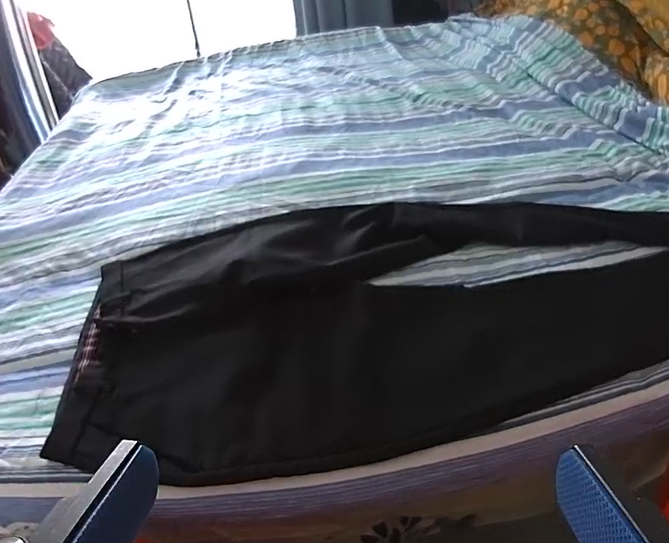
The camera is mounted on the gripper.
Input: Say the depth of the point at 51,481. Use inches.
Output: Roughly 14.6 in from the viewpoint.
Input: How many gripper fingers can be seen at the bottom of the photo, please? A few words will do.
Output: Two gripper fingers.
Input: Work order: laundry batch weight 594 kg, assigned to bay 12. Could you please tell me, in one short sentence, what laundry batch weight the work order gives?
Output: The laundry batch weight is 594 kg.
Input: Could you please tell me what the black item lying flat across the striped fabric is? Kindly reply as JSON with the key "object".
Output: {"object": "trousers"}
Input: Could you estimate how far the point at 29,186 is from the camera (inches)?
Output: Somewhere near 36.9 in.
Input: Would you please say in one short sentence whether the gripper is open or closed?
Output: The gripper is open.
